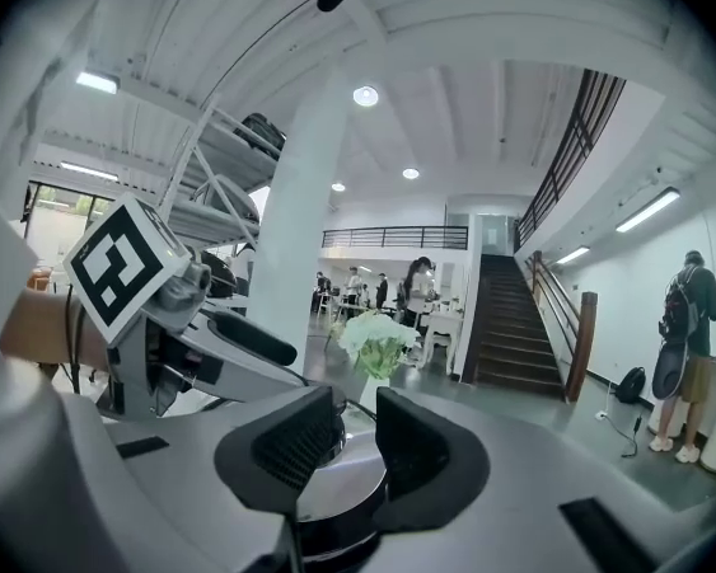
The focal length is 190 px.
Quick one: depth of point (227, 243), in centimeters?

148.3 cm.

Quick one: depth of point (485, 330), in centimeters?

269.6 cm.

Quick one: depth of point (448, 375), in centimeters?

225.7 cm.

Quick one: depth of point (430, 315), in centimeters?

258.9 cm.

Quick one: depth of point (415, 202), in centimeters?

702.4 cm.

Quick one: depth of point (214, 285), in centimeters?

83.4 cm.

